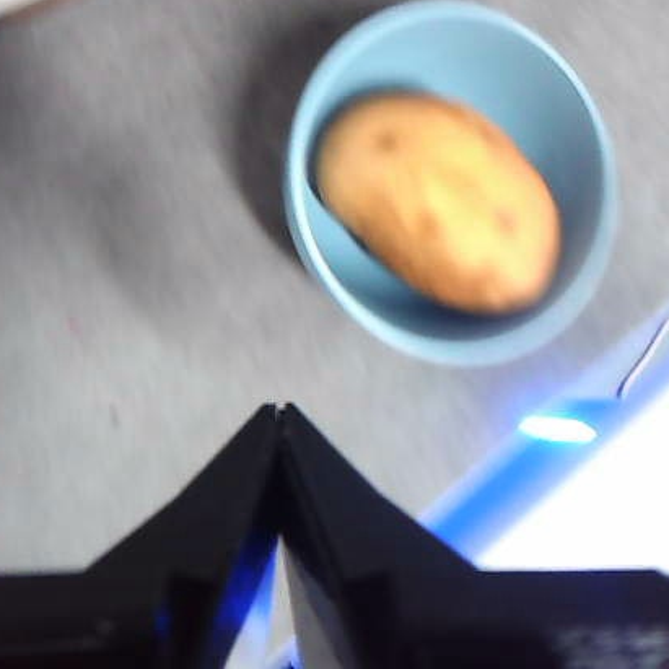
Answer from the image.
<question>Distance the end effector must still advance to draw even with the potato? [inches] Digits only.</question>
<answer>5.6</answer>
<question>What advance is still needed to bring the fingertips level with the bowl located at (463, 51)? [inches] Digits only.</question>
<answer>6.9</answer>
<question>L/R offset to the bowl from the tips? [inches]</question>
<answer>right 2.6</answer>
<question>Which way, and how far, should the hand shift sideways to be centered on the potato? [inches]</question>
<answer>right 1.8</answer>
<question>Relative to the claw's center line in the wrist camera, how far up or down is the potato? [inches]</question>
<answer>up 0.7</answer>
<question>Teleop check: in the wrist view, should I jog up or down to line up with the bowl, and how far? [inches]</question>
<answer>up 2.1</answer>
